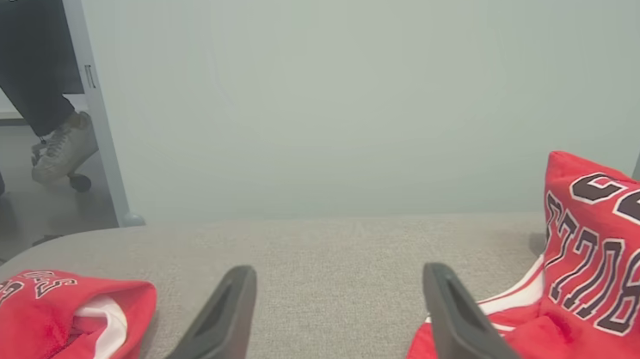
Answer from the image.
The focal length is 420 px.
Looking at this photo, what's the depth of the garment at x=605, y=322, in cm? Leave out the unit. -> 23.8
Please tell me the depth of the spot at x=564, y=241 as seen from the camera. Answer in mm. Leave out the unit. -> 319
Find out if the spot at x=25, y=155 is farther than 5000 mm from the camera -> no
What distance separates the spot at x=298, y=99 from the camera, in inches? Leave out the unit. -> 29.8
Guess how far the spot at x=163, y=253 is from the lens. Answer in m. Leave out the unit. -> 0.417
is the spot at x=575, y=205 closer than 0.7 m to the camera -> yes
